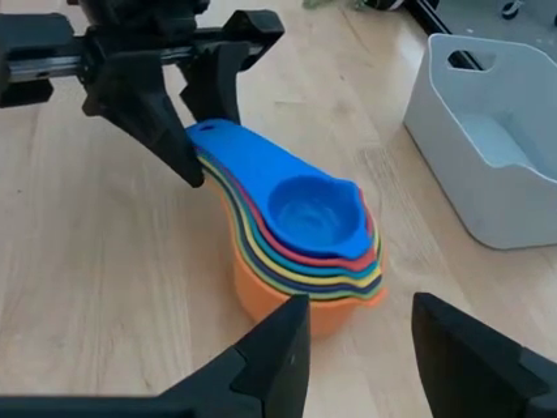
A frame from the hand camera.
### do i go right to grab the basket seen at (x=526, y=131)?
Yes

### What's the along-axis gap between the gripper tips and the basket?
Approximately 34.5 centimetres

